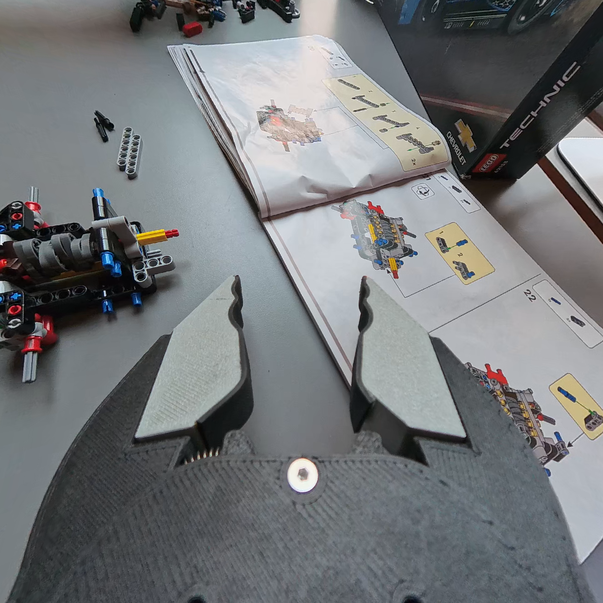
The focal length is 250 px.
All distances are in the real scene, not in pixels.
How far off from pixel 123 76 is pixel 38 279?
0.239 m

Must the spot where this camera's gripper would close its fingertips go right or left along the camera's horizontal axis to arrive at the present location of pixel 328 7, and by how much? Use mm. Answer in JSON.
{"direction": "right", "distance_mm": 40}

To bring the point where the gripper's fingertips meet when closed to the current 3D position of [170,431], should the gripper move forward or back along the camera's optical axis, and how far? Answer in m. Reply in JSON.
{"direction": "back", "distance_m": 0.092}

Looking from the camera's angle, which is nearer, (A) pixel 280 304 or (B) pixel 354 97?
(A) pixel 280 304

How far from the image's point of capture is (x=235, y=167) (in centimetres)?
21.1

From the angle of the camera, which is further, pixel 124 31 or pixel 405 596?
pixel 124 31

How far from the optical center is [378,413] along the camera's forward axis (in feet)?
0.221

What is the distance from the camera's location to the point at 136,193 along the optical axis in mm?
199

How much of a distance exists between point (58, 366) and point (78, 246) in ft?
0.226

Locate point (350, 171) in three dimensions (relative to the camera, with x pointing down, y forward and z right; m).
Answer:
(-0.111, 0.217, 0.042)

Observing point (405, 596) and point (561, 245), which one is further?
point (561, 245)

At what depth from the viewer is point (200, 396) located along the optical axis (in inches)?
2.72

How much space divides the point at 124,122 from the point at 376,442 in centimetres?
31.4

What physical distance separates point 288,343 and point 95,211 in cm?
13.4

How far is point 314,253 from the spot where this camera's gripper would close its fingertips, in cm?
4.5

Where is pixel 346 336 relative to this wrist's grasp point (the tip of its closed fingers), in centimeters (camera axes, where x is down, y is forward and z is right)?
(3.7, 1.4, 3.0)

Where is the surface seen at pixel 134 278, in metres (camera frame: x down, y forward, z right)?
(-0.014, 0.152, -0.100)

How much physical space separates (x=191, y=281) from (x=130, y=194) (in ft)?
0.306

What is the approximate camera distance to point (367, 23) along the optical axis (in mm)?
366

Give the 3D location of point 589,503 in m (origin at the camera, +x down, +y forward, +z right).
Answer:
(0.113, 0.142, 0.161)

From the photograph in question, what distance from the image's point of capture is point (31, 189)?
169 mm

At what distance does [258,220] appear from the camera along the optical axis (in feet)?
0.661

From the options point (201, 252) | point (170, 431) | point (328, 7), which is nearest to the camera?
point (170, 431)

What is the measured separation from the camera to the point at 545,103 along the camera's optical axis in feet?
0.615

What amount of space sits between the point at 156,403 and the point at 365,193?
216mm

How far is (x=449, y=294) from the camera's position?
0.188m

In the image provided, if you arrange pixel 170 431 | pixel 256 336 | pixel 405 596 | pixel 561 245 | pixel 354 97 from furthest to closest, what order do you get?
pixel 354 97 → pixel 561 245 → pixel 256 336 → pixel 170 431 → pixel 405 596
